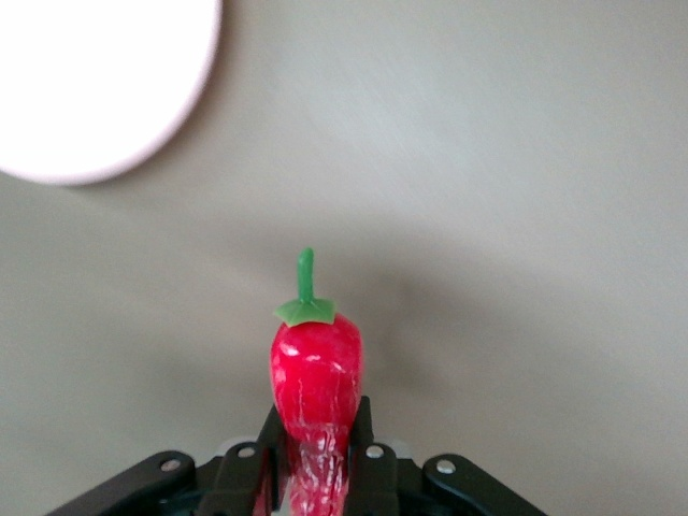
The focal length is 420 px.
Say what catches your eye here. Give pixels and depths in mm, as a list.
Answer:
- red chili pepper (314, 371): 122 mm

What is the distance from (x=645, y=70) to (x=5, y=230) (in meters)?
0.384

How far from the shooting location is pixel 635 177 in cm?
21.7

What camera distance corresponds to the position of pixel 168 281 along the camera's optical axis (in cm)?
26.0

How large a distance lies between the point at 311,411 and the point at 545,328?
0.552 ft

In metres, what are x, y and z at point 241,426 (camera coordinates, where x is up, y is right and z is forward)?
(-0.107, -0.069, 0.271)

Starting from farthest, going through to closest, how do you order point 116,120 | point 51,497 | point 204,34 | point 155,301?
1. point 51,497
2. point 155,301
3. point 116,120
4. point 204,34

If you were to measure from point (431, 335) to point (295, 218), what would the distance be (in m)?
0.105

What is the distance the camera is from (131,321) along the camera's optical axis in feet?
0.878

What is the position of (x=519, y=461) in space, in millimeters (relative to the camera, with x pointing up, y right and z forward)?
(-121, 105, 252)

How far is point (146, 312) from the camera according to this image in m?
0.265

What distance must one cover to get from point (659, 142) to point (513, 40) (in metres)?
0.092

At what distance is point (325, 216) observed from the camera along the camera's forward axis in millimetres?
241

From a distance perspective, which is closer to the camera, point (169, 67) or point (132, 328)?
point (169, 67)

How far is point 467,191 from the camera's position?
0.750ft

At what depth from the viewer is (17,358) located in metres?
0.283

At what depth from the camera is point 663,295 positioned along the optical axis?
225mm

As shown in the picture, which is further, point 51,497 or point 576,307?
point 51,497
